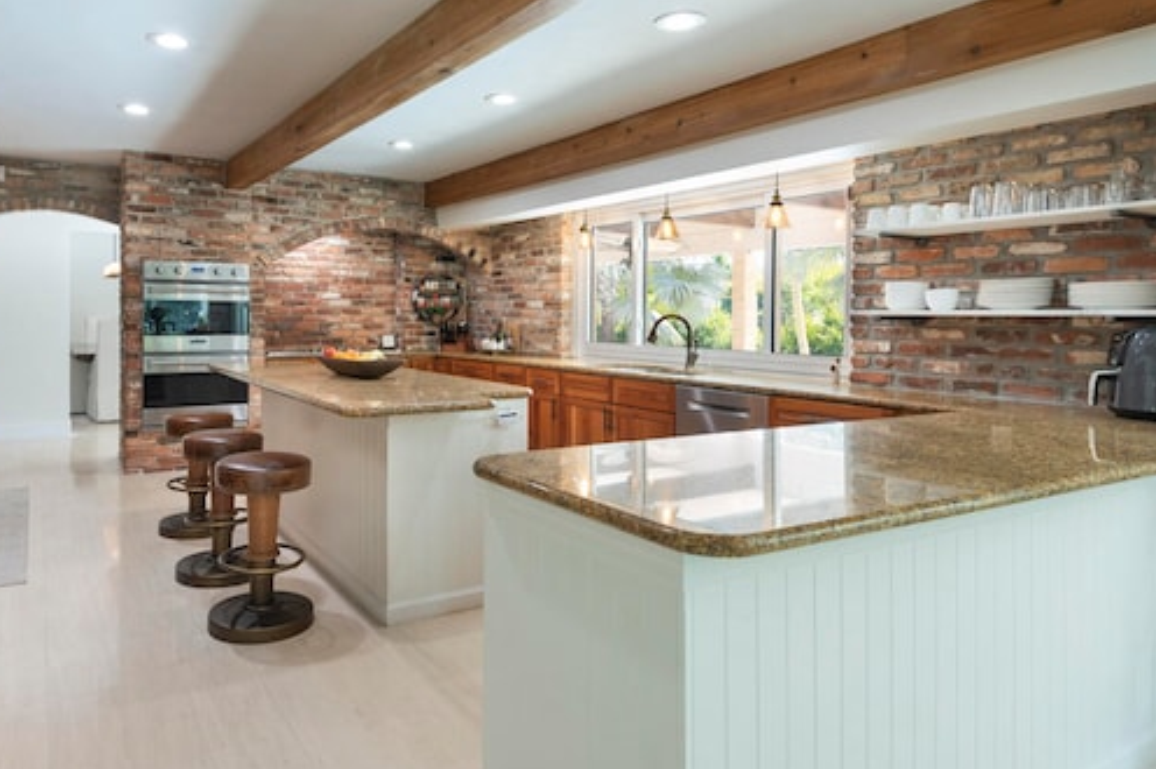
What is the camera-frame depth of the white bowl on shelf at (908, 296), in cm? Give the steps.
Edges: (882, 288), (928, 288)
Physical size parallel to the image plane ≈ 22.0 cm
Apparent size = 928 − 882 = 46 px
Focal length ≈ 790 px
Depth = focal length × physical size / apparent size = 790 × 22.0 / 46 = 377.8 cm
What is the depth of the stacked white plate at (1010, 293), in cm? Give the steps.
Edges: (976, 295), (1053, 293)
Physical size parallel to the image plane ≈ 31.6 cm
Apparent size = √((1053 − 976)² + (295 − 293)²) = 77 px
Depth = focal length × physical size / apparent size = 790 × 31.6 / 77 = 324.2 cm
